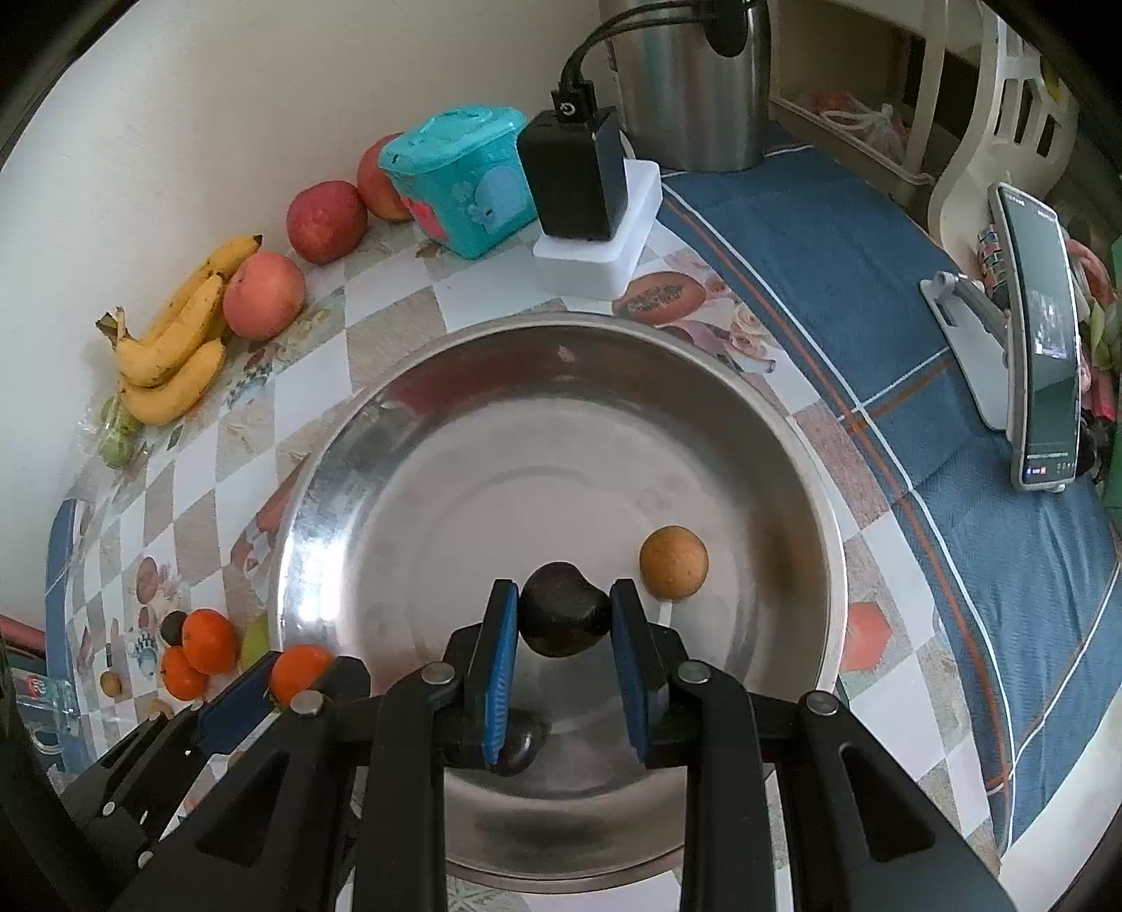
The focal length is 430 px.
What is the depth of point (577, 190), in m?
0.167
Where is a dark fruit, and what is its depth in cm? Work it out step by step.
Position in the image: (565, 618)
Edges: (525, 583), (594, 644)
Size in the image = √((594 − 525)² + (644 − 583)²) = 92 px
Actual size ≈ 2.6 cm
Depth = focal length × actual size ÷ size in the image = 430 × 2.6 ÷ 92 = 12.2 cm
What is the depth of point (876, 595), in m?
0.141
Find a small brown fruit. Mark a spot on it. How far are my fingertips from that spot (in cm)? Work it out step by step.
Where the fingertips would meet: pixel (562, 601), depth ≈ 12.9 cm
Small brown fruit: pixel (674, 562), depth ≈ 14.7 cm
Ahead = object depth − fingertip depth = 14.7 − 12.9 = 1.8 cm
Right of the fingertips ≈ 4.0 cm
Down from the fingertips ≈ -0.8 cm
Distance = √(ahead² + right² + down²) = √(1.8² + 4.0² + (-0.8)²) = 4.5 cm
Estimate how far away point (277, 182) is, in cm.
26.9
